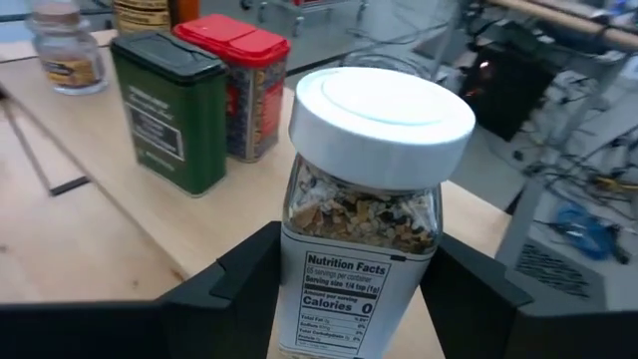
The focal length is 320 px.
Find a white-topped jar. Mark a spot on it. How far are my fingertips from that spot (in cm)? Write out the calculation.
Where the fingertips would meet: at (351, 237), depth ≈ 10.9 cm
White-topped jar: at (382, 126), depth ≈ 7.0 cm
Ahead = object depth − fingertip depth = 7.0 − 10.9 = -3.9 cm
Right of the fingertips ≈ 0.3 cm
Down from the fingertips ≈ -3.1 cm
Distance = √(ahead² + right² + down²) = √((-3.9)² + 0.3² + (-3.1)²) = 5.0 cm
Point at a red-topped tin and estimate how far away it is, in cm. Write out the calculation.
Location: (249, 46)
Edge pixels: (183, 23), (282, 58)
Size in the image = √((282 − 183)² + (58 − 23)²) = 105 px
Actual size ≈ 6.6 cm
Distance = focal length × actual size ÷ size in the image = 320 × 6.6 ÷ 105 = 20.1 cm
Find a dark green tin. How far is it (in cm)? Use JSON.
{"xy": [171, 74], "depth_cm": 15.7}
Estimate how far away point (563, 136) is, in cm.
225.9
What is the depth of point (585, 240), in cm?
156.5
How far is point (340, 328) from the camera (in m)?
0.105
